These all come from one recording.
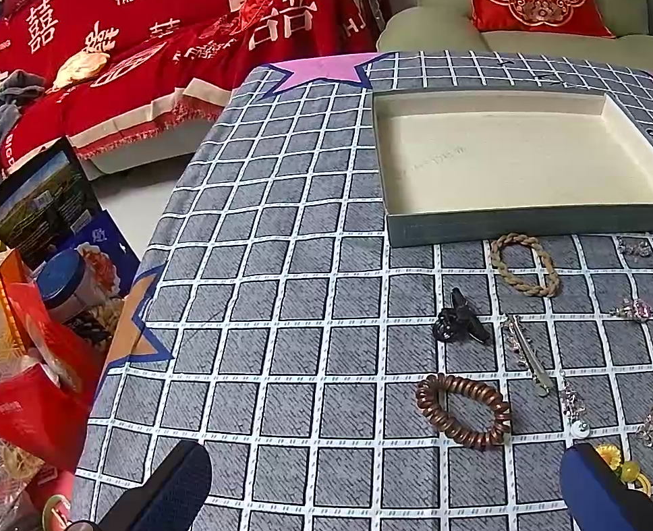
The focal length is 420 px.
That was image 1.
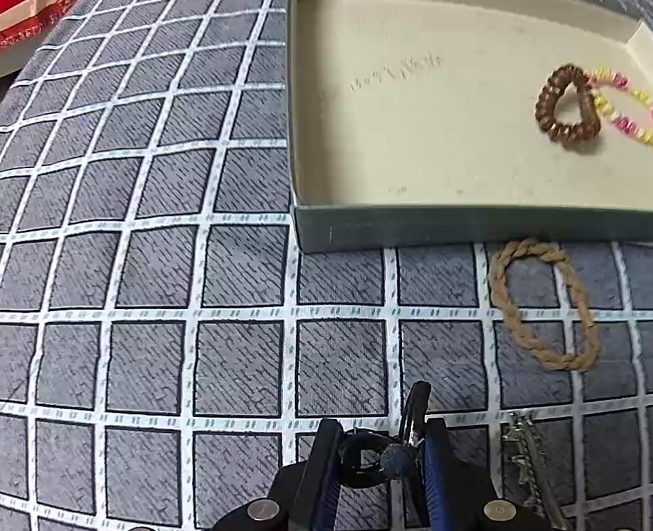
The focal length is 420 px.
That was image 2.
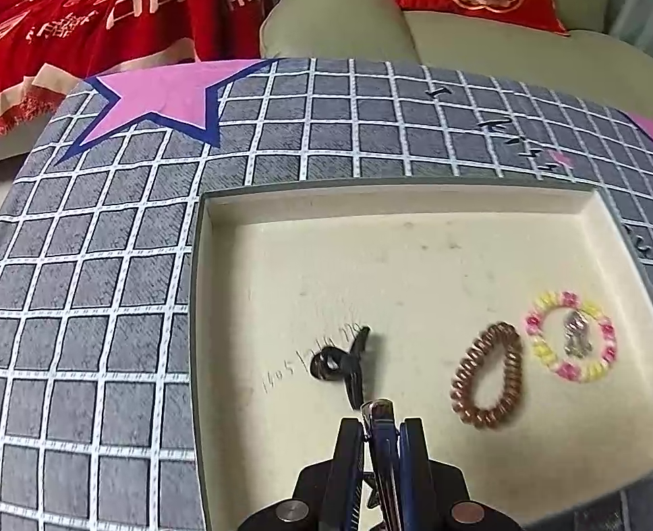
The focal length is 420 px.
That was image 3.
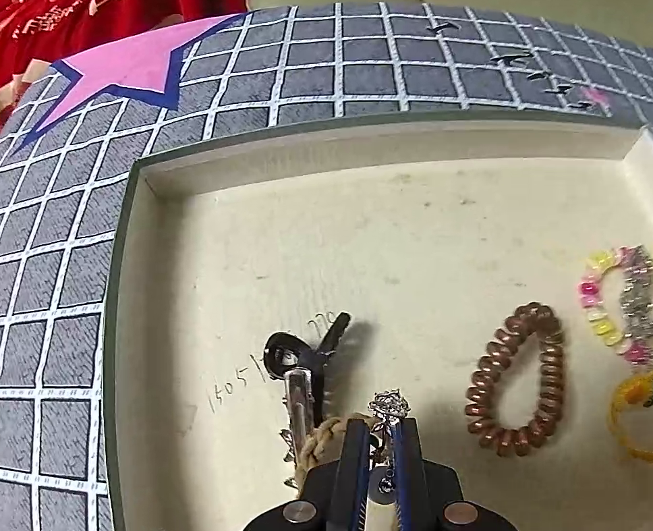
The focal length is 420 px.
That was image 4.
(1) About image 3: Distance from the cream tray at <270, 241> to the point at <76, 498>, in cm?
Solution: 19.7 cm
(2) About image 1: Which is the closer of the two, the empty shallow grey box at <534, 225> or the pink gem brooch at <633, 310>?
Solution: The pink gem brooch
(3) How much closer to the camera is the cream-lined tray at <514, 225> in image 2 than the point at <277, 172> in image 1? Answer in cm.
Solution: 26.9 cm
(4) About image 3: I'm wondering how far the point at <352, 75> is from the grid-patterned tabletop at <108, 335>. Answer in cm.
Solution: 31.9 cm
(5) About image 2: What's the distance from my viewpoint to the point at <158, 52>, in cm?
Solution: 23.2 cm
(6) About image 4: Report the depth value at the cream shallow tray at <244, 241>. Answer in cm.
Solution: 19.5 cm
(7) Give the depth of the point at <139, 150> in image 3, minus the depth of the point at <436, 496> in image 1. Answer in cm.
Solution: 11.7 cm
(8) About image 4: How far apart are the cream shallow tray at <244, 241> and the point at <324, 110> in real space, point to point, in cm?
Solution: 10.1 cm
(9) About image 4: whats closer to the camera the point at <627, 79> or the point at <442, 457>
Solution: The point at <442, 457>
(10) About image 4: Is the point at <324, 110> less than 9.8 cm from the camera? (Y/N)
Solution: N
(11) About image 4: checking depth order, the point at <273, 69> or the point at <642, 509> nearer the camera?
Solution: The point at <642, 509>
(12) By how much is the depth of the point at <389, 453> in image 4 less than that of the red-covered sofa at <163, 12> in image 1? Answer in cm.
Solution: 125.3 cm
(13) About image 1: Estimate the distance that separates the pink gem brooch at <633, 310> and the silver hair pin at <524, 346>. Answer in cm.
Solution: 9.8 cm
